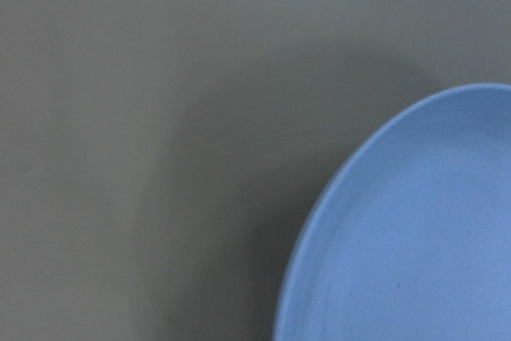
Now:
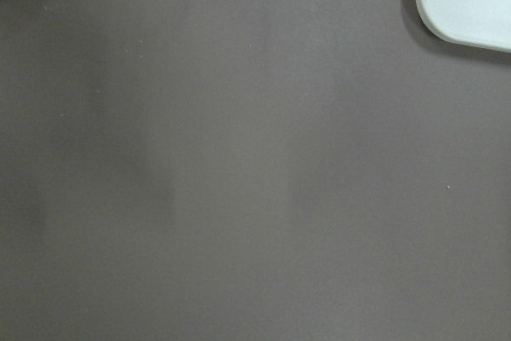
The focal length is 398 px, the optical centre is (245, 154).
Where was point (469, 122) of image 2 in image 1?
out of view
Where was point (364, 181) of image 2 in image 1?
out of view
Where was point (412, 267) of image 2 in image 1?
out of view
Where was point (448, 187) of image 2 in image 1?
out of view
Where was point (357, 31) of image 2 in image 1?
out of view
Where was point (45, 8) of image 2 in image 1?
out of view
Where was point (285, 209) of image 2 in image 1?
out of view
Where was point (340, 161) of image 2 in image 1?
out of view
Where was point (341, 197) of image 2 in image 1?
out of view
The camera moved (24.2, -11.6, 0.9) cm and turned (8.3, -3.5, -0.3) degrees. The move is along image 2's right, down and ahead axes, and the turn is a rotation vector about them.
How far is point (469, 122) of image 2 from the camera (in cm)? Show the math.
Same point in image 1: out of view, so can't triangulate
Depth by eye: about 31.9 cm
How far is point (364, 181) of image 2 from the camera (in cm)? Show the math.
Same point in image 1: out of view, so can't triangulate
Depth by eye: about 28.9 cm
